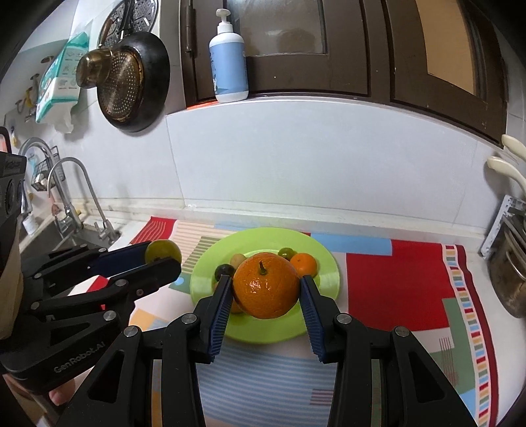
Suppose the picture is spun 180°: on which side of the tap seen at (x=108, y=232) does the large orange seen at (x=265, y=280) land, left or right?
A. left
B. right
A

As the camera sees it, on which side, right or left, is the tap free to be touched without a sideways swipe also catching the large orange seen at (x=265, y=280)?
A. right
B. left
B

